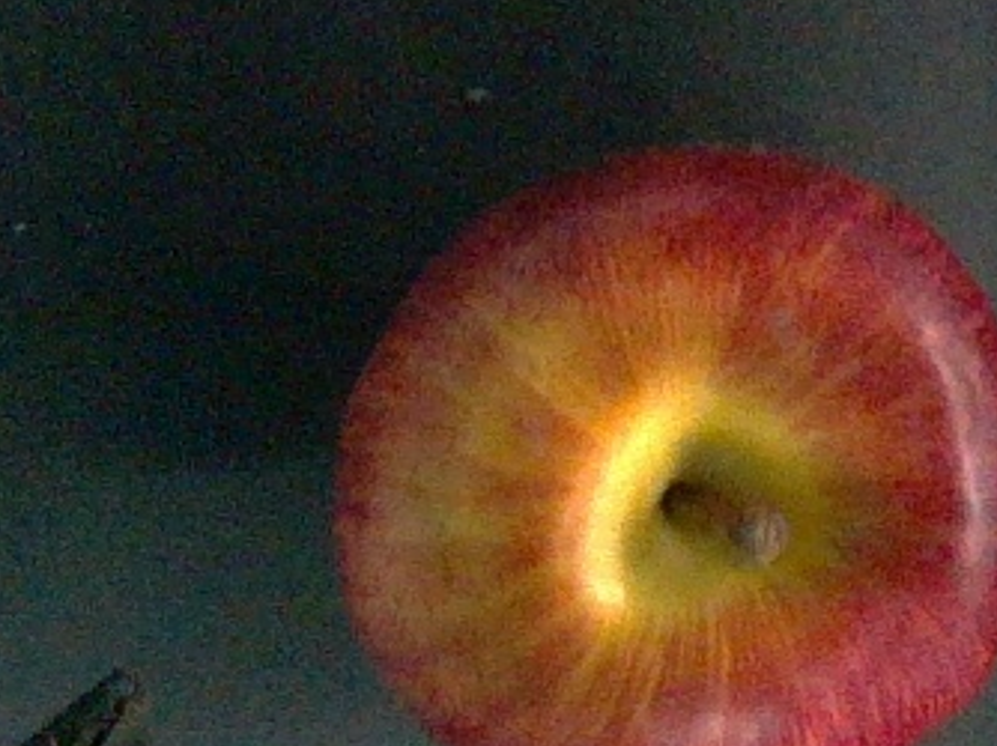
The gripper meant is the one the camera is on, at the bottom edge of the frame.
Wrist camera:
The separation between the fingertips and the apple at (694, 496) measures 2.4 cm.
